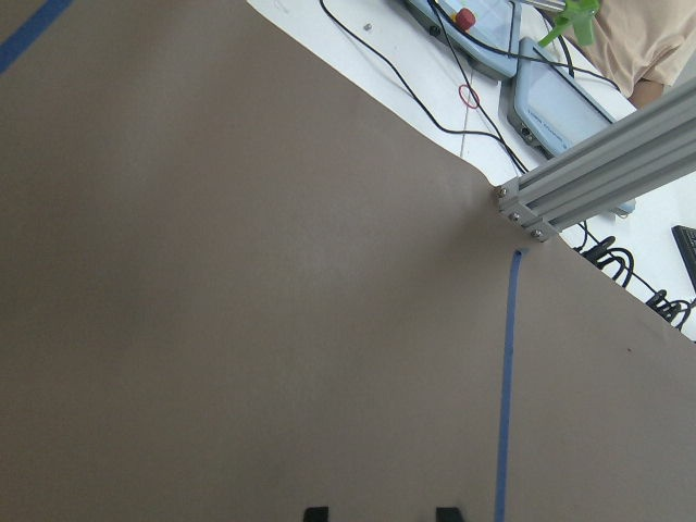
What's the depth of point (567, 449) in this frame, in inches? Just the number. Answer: 16.2
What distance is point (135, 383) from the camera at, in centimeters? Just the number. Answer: 24.4
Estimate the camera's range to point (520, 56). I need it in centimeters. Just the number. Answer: 77.4
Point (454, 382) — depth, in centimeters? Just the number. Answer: 36.7
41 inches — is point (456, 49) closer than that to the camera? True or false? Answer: true
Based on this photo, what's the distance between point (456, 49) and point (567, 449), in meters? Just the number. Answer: 0.522
